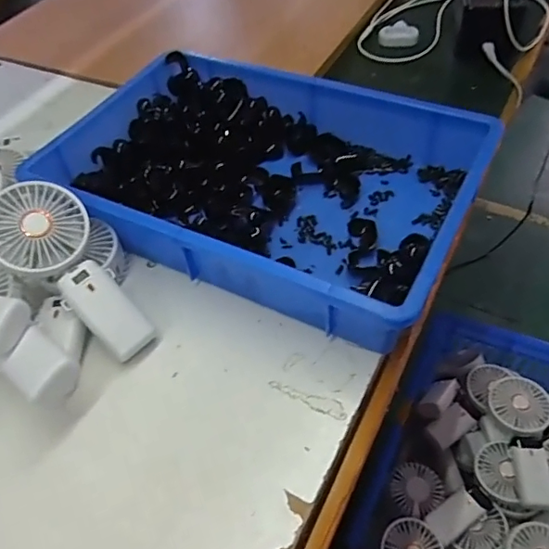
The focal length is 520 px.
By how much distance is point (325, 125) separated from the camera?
66.0cm

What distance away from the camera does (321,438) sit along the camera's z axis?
41.5 cm

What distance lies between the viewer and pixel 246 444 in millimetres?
418

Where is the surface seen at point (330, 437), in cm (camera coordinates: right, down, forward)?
(4.5, 13.0, 41.5)

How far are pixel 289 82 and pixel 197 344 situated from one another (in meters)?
0.35

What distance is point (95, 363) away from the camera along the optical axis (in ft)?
1.53

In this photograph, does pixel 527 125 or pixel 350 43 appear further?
pixel 527 125

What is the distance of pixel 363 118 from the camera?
0.63 m

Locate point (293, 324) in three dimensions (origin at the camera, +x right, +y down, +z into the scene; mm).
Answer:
(18, 47, 491)

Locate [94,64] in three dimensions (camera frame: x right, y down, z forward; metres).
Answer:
(-0.297, -0.346, 0.865)

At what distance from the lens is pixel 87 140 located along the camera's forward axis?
617 millimetres

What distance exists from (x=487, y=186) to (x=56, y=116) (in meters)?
1.37

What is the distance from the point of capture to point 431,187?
0.60 m

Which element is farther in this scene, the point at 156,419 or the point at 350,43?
the point at 350,43

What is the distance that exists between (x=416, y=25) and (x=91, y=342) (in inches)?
29.55

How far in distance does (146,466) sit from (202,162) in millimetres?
356

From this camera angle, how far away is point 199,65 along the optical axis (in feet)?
2.25

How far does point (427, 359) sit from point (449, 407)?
8.4 cm

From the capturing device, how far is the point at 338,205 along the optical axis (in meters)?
0.58

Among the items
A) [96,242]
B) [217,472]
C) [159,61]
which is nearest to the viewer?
[217,472]

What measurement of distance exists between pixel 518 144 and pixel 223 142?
1.21 metres

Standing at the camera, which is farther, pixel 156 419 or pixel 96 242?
pixel 96 242

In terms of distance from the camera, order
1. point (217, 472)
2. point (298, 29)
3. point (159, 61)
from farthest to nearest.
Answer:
point (298, 29) → point (159, 61) → point (217, 472)
